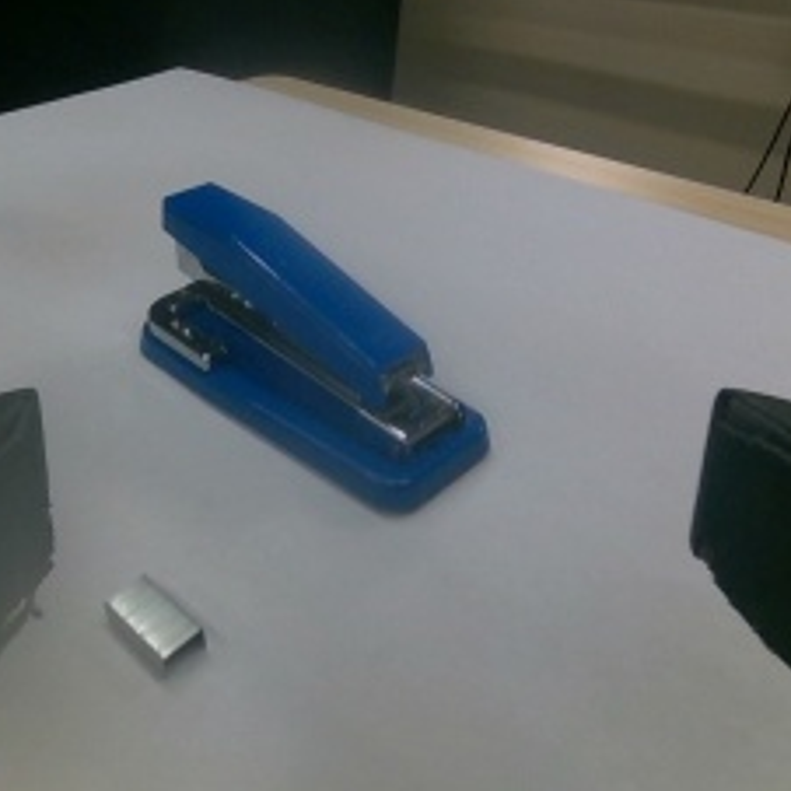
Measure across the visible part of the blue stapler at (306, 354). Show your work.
True size ~ 5.5 cm
Edges: (257, 428), (353, 285)
Size in pixels = sqrt((353 - 257)**2 + (428 - 285)**2) = 172 px
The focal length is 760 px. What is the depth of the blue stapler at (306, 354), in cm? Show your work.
Depth = focal length * true size / size in pixels = 760 * 5.5 / 172 = 24.3 cm
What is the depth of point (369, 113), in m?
0.58
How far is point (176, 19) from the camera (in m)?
0.97
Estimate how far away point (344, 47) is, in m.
1.24
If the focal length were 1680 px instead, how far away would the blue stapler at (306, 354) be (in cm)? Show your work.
Depth = focal length * true size / size in pixels = 1680 * 5.5 / 172 = 53.7 cm
